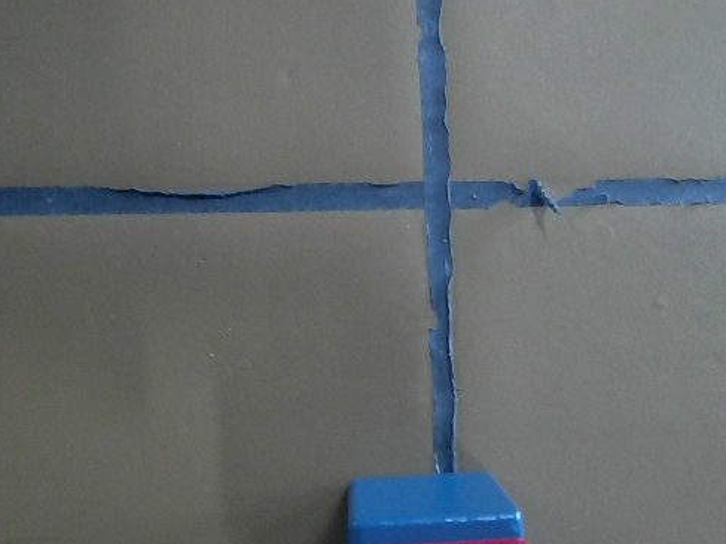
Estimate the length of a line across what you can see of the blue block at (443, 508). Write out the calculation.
True size ≈ 4.9 cm
Edges: (350, 514), (515, 504)
Size in pixels = √((515 − 350)² + (514 − 504)²) = 165 px
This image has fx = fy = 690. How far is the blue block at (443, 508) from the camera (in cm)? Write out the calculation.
Depth = focal length × true size ÷ size in pixels = 690 × 4.9 ÷ 165 = 20.5 cm
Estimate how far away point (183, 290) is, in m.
0.242
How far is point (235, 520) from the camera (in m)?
0.238
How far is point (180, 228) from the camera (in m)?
0.243
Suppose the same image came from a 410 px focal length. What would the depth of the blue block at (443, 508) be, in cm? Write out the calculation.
Depth = focal length × true size ÷ size in pixels = 410 × 4.9 ÷ 165 = 12.2 cm
